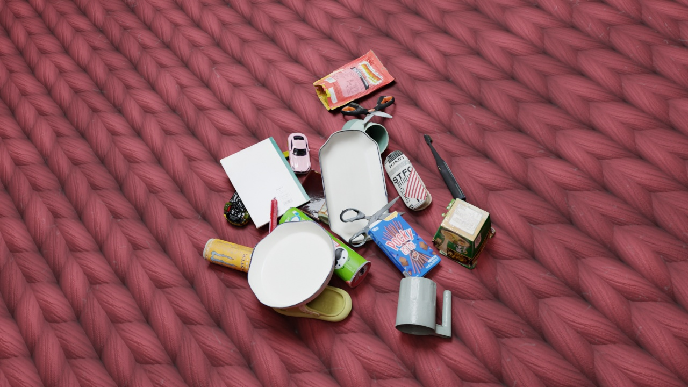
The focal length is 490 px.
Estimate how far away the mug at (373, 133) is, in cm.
125.7
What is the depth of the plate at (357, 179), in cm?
116.0
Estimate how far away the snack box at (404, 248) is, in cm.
112.0
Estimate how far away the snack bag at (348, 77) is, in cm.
137.8
